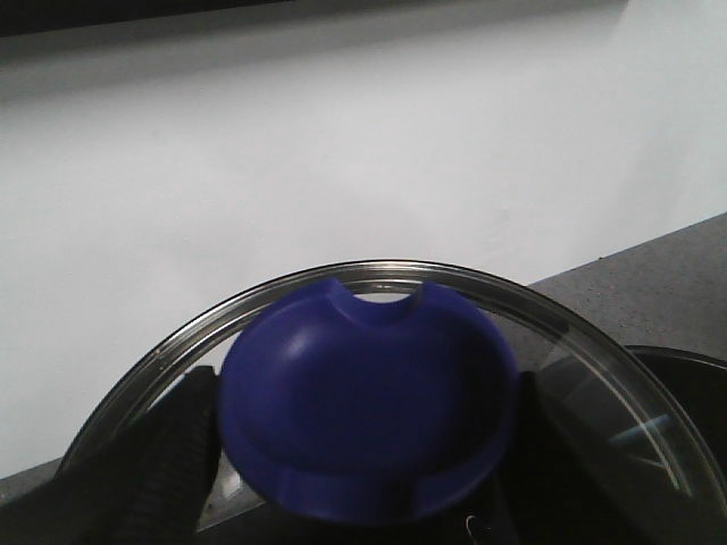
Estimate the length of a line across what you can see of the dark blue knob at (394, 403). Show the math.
True size ≈ 5.5 cm
Opposite edges: (219, 396), (515, 409)
Size in pixels = √((515 - 219)² + (409 - 396)²) = 296 px
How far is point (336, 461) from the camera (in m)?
0.109
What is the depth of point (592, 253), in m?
0.588
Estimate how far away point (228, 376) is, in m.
0.110
